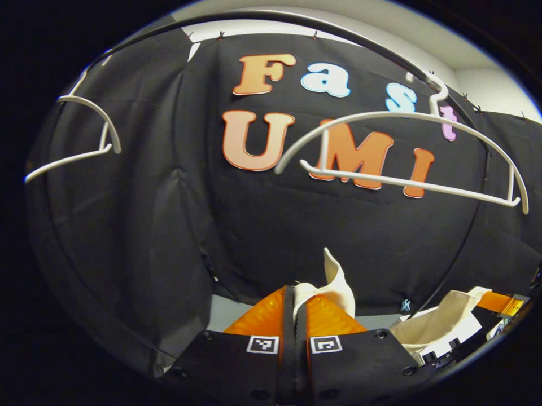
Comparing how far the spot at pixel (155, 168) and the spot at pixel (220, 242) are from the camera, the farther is the spot at pixel (220, 242).
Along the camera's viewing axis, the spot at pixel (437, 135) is 18.1 inches out.
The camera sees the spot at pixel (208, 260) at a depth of 32.8 inches.
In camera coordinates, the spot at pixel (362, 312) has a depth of 35.1 inches.
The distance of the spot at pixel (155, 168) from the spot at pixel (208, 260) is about 22.3 inches.
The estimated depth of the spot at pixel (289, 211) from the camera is 28.0 inches.
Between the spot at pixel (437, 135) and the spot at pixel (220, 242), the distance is 45.8 inches.
